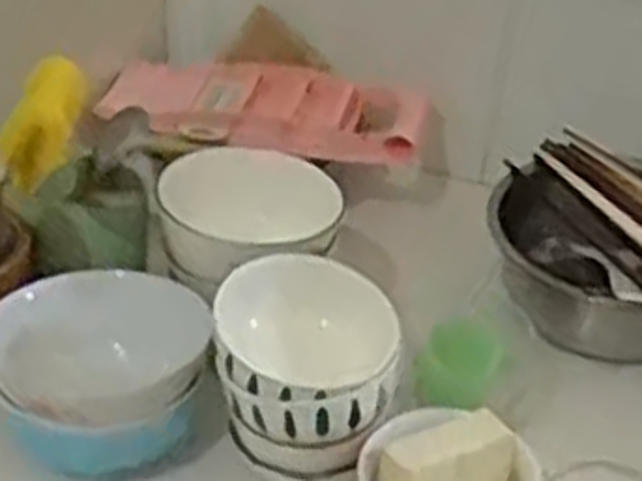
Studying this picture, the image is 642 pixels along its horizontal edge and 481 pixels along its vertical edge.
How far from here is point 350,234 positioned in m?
1.089

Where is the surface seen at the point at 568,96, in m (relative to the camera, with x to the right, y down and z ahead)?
(0.216, -0.126, 1.113)

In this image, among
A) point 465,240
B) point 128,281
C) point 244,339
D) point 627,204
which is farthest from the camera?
point 465,240

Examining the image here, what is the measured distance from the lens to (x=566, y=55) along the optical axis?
3.578ft

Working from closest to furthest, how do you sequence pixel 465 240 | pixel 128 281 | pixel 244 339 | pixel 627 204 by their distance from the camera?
pixel 244 339
pixel 128 281
pixel 627 204
pixel 465 240

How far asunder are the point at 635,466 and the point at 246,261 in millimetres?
312

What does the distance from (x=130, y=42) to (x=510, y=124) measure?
371mm

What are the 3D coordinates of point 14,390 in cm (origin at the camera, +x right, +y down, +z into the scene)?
(-18.8, 9.2, 77.7)

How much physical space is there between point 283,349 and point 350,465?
83 millimetres

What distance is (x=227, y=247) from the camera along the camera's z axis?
33.45 inches

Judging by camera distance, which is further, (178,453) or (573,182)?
(573,182)

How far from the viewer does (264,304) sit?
2.638 ft

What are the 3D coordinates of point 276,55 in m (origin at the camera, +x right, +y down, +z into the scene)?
(-0.041, -0.167, 1.153)

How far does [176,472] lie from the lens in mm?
800

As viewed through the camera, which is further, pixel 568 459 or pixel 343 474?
pixel 568 459

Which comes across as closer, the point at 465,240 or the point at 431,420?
the point at 431,420

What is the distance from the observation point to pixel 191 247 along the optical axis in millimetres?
865

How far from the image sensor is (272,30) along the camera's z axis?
1.150m

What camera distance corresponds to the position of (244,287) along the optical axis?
80.1 cm

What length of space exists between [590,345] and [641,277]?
0.217 feet

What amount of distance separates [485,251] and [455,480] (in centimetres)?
31.9

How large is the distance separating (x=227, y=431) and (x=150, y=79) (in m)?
0.431

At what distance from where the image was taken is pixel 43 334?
0.813 m
